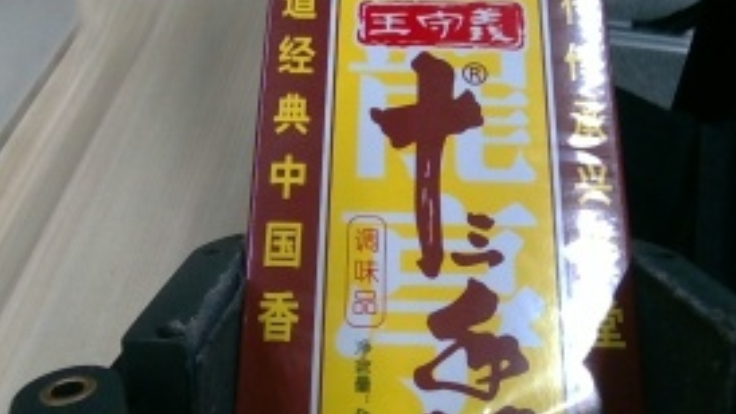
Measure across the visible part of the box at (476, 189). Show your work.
Physical size ≈ 5.3 cm
Endpoints: (253, 189), (621, 189)
Size in the image = 621 - 253 = 368 px
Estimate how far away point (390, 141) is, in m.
0.086
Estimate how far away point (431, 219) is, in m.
0.081
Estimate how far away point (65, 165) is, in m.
0.210
